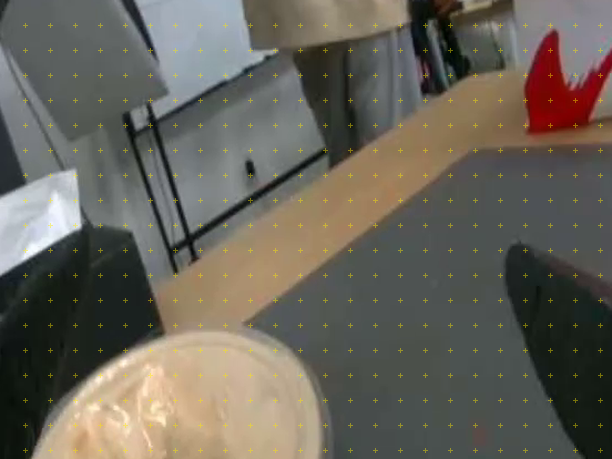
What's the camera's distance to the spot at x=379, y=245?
I'd estimate 56.4 centimetres.
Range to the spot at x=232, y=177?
Somewhere near 312.6 centimetres.
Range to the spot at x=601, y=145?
Roughly 55.5 centimetres from the viewpoint.
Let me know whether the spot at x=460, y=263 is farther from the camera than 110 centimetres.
no
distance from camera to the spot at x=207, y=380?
That's 34.0 centimetres.
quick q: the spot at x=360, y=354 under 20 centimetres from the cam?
no
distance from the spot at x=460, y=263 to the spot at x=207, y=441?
Looks like 25.2 centimetres.
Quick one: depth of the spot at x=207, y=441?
Around 32.5 centimetres.
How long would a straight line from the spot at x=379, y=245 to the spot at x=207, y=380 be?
Somewhere around 27.0 centimetres.
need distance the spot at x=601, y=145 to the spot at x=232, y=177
About 267.6 centimetres.
